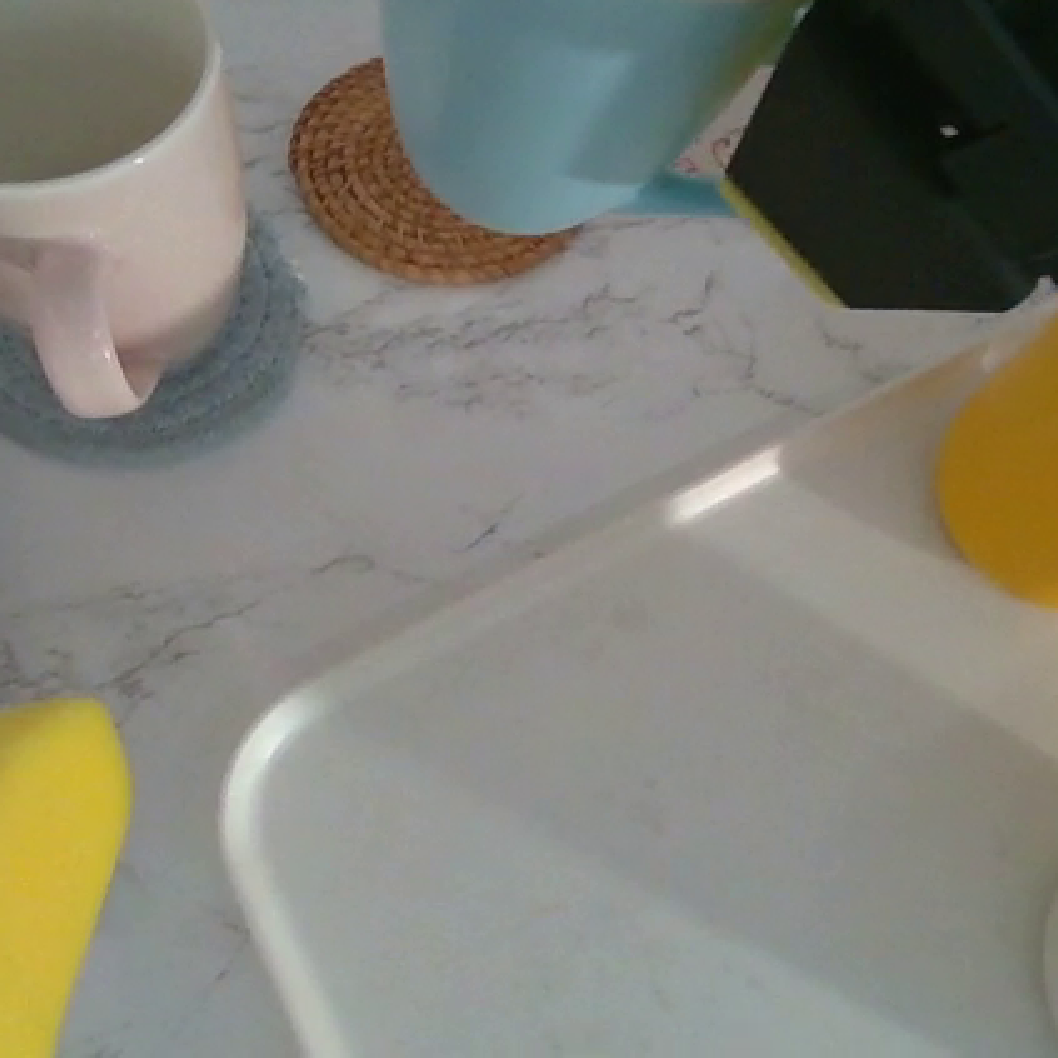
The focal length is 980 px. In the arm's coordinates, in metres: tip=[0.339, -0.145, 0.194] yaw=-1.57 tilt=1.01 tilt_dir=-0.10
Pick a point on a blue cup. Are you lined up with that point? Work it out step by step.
Blue cup: pixel (561, 61)
Spot straight below the gripper: (498, 883)
Gap right in the picture ≈ -0.009 m, after correcting for the viewing angle (in raw pixels, the point is right of the landing spot)
Gap up in the picture ≈ 0.111 m
Picture right, in the arm's axes = (cos(yaw), sin(yaw)) = (cos(-1.57), sin(-1.57)) = (0.001, -1.000)
Picture up, in the arm's axes = (-sin(yaw), cos(yaw)) = (1.000, 0.001)
Move = gap right * picture right + gap up * picture up = -0.009 * (0.001, -1.000) + 0.111 * (1.000, 0.001) = (0.111, 0.009) m
New position = tip + move = (0.339, -0.145) + (0.111, 0.009) = (0.450, -0.136) m
Length of the move = sqrt(0.111^2 + 0.009^2) = 0.111 m
Lined up (within 0.02 m)? 0.111 >= 0.02, so no
